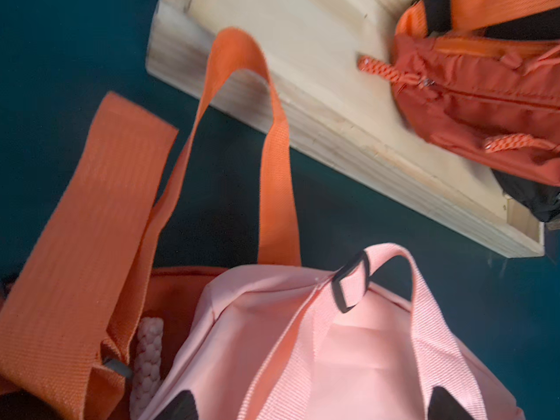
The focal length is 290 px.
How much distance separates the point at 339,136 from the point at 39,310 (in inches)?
8.20

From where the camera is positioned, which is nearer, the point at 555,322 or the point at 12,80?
the point at 12,80

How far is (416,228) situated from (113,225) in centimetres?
31.8

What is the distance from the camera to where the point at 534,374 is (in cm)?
44.5

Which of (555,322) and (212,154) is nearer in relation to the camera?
(212,154)

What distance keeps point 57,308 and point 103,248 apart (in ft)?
0.09

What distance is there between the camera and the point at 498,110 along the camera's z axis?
0.28m

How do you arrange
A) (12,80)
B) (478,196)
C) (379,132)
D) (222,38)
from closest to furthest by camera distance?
(222,38)
(12,80)
(379,132)
(478,196)

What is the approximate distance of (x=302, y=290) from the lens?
0.520 feet

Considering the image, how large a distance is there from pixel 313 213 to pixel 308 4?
7.62 inches

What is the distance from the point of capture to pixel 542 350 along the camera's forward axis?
1.534 ft

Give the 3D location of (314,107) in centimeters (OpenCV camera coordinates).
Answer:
(2.7, -7.3, 22.8)

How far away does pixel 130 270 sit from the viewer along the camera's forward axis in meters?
0.15

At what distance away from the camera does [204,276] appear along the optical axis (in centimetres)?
21.8

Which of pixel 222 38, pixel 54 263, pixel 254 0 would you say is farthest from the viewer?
pixel 254 0

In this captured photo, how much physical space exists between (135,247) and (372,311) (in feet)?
0.49

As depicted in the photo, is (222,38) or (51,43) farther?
(51,43)

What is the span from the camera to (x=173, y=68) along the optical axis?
0.717ft

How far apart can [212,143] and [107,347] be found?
15.0 cm

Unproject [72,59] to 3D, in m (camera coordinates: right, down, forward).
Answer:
(-0.131, -0.090, 0.210)

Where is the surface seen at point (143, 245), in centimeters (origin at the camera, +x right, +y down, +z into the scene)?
(-6.7, 1.7, 15.6)

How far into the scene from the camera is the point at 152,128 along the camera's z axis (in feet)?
0.55

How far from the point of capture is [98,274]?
0.466 ft
